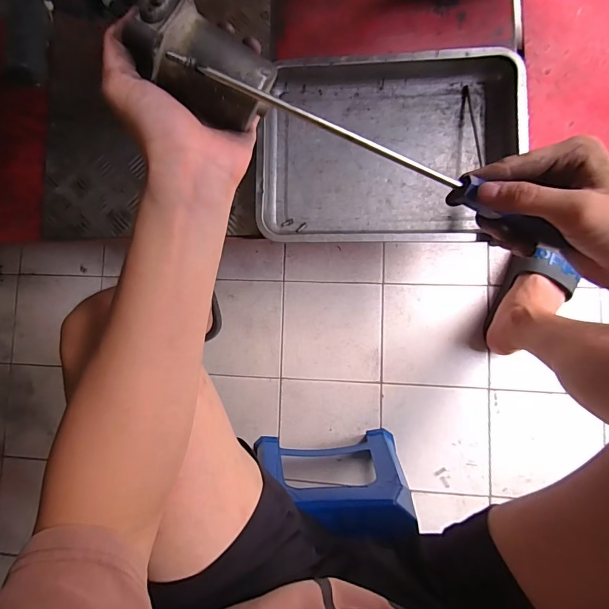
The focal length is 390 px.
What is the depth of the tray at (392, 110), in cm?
60.5
